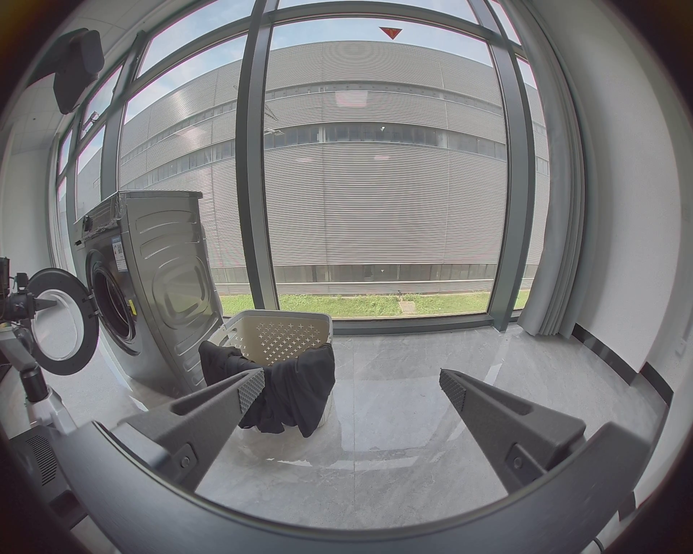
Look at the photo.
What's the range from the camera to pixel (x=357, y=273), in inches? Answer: 40
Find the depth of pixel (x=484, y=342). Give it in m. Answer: 0.91
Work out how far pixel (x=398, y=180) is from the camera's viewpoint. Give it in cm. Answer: 85
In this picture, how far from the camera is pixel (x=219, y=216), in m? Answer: 0.88
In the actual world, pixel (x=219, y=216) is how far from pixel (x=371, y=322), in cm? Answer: 106
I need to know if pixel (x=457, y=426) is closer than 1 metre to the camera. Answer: yep
